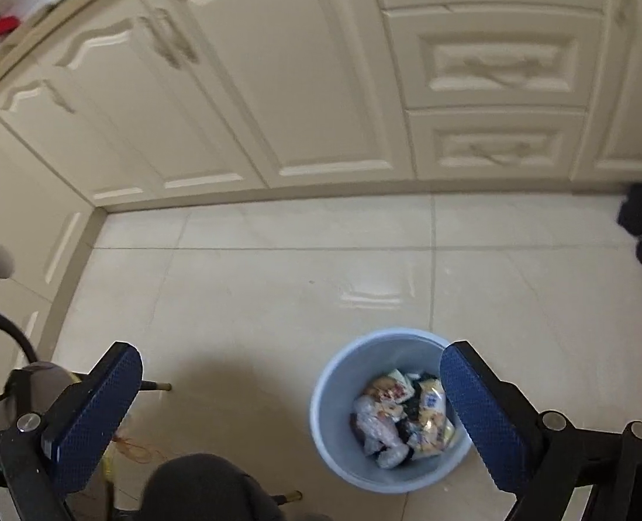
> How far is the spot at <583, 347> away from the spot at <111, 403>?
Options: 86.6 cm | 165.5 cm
86.6 cm
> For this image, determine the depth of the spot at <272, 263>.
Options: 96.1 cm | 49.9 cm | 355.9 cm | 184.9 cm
96.1 cm
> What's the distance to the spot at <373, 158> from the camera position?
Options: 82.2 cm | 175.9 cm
82.2 cm
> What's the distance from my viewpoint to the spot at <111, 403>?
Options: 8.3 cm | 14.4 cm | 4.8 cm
8.3 cm
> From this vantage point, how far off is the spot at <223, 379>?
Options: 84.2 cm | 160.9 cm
84.2 cm
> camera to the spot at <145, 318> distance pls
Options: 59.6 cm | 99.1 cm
99.1 cm
